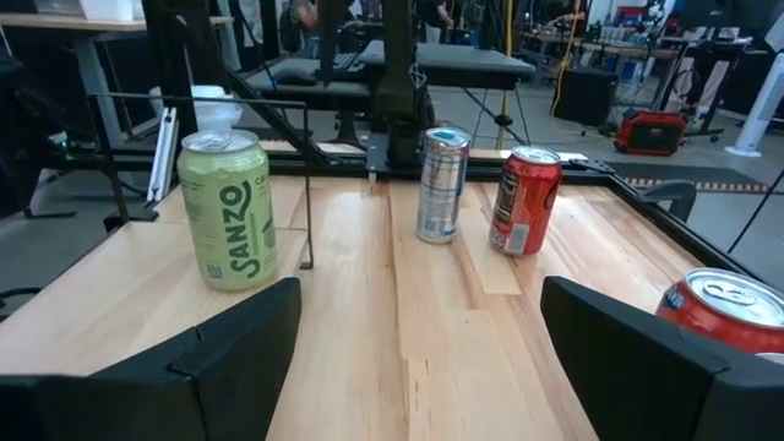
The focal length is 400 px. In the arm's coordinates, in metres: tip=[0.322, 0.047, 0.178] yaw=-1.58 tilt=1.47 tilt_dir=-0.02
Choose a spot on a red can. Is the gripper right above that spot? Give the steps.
Red can: pixel (729, 308)
Spot straight below the gripper: below the picture
Offset right in the picture ≈ 0.188 m
Offset up in the picture ≈ 0.090 m
Picture right, in the arm's axes = (cos(yaw), sin(yaw)) = (cos(-1.58), sin(-1.58)) = (-0.009, -1.000)
Picture up, in the arm's axes = (-sin(yaw), cos(yaw)) = (1.000, -0.009)
Move = offset right × picture right + offset up × picture up = 0.188 × (-0.009, -1.000) + 0.090 × (1.000, -0.009) = (0.088, -0.189) m
New position = tip + move = (0.322, 0.047) + (0.088, -0.189) = (0.410, -0.142) m
Length of the move = √(0.088² + (-0.189)²) = 0.208 m
Lined up (within 0.02 m)? 0.208 ≥ 0.02, so no
